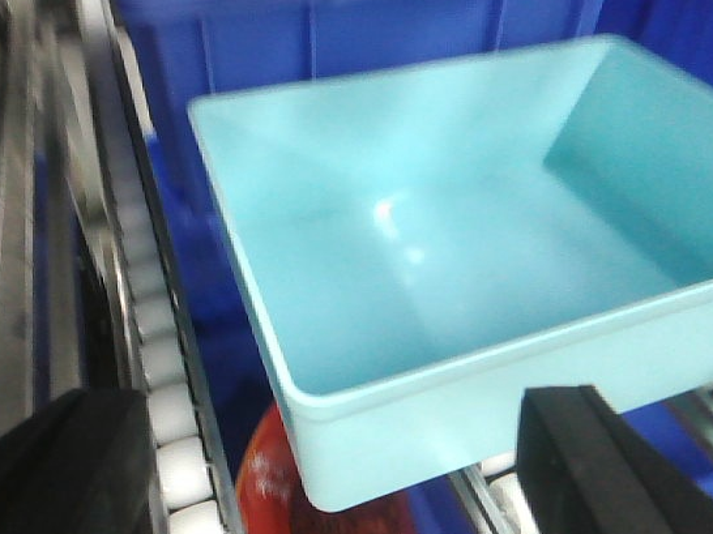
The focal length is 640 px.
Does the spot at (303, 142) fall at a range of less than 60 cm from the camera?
Yes.

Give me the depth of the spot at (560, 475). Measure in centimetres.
9.2 cm from the camera.

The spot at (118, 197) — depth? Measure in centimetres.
It's 50.5 cm away.

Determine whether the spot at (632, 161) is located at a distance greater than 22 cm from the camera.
Yes.

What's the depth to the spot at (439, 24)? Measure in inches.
It's roughly 17.6 in from the lens.

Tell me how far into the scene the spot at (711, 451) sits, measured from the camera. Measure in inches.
About 16.2 in.

